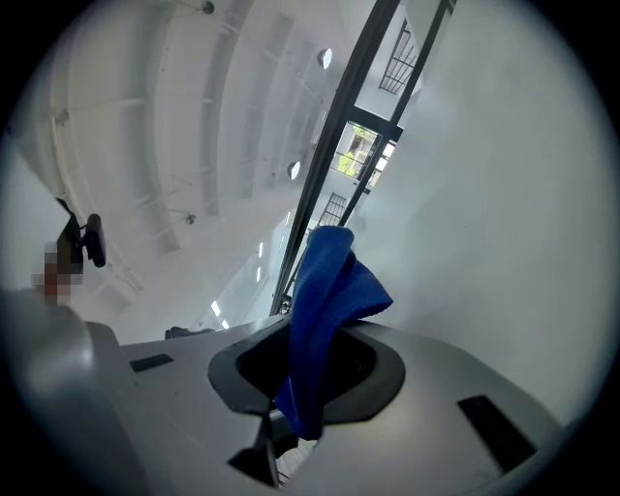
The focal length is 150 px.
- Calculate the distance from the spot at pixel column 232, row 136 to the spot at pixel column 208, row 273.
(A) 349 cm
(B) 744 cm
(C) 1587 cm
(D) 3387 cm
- A
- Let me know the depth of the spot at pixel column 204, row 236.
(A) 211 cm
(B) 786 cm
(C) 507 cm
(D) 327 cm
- D
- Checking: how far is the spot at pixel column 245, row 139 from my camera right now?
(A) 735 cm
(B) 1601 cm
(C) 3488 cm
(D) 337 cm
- D
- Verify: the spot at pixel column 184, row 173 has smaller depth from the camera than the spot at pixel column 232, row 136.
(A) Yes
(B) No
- A
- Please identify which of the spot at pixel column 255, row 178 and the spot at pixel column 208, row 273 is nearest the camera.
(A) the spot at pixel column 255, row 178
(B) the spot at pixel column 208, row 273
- B
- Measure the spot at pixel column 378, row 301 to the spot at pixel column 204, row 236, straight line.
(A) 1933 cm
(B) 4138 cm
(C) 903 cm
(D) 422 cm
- D
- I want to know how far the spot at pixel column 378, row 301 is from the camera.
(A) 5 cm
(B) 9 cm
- B
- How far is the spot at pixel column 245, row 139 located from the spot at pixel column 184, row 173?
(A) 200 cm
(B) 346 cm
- A
